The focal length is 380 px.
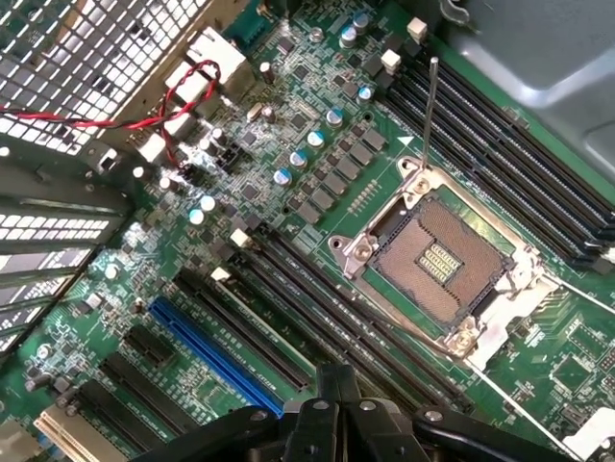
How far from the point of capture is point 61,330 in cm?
21.0

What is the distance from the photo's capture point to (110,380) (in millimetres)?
209

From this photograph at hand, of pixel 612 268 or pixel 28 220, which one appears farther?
pixel 612 268

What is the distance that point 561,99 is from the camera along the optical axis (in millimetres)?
180

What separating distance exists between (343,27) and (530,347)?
0.20 meters

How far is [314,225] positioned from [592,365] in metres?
0.17

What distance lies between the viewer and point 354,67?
8.02 inches

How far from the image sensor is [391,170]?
0.20 metres

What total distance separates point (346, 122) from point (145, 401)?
183mm

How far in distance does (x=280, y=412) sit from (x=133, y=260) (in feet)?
0.38

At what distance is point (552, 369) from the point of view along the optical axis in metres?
0.20

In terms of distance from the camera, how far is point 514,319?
19.0 cm

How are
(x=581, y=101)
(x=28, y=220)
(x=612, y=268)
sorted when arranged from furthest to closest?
(x=612, y=268), (x=581, y=101), (x=28, y=220)

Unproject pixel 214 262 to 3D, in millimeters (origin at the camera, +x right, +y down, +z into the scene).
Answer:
(-50, 15, 207)

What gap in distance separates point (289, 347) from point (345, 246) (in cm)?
6.2

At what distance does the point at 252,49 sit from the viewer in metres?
0.20

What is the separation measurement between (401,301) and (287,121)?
0.12 metres

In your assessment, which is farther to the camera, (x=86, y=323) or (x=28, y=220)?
(x=86, y=323)

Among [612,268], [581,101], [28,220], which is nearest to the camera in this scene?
[28,220]

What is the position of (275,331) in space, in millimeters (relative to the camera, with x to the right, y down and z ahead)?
(-17, 52, 203)

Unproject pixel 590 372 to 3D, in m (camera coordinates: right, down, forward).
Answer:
(0.151, 0.073, 0.199)

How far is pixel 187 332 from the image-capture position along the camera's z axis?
7.75 inches
